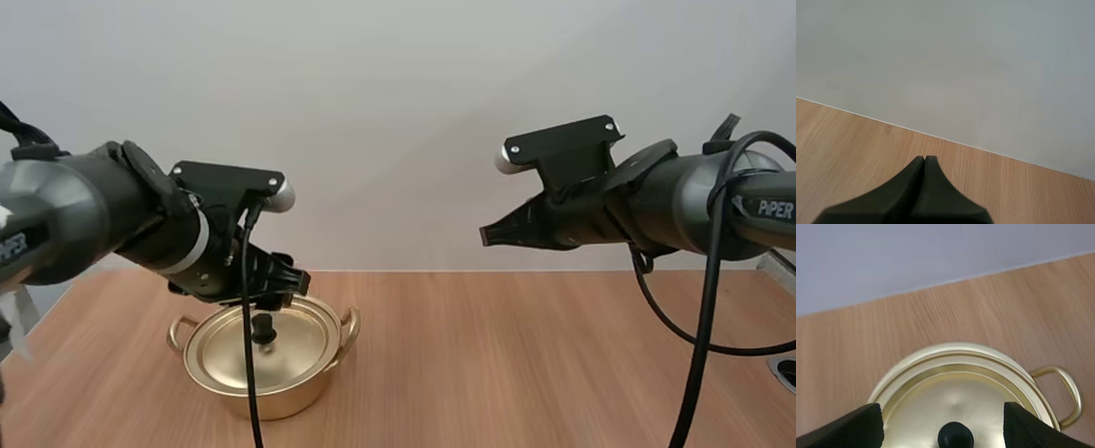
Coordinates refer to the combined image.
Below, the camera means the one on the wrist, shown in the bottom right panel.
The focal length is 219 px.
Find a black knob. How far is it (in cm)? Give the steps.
Location: (955, 440)
Endpoints: (937, 441), (973, 441)
Apparent size = 973 - 937 = 36 px
Real size ~ 2.5 cm
Distance from the camera = focal length * real size / apparent size = 219 * 2.5 / 36 = 15.2 cm
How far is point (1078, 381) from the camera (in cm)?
26.9
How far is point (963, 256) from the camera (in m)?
0.29
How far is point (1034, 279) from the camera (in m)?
0.33
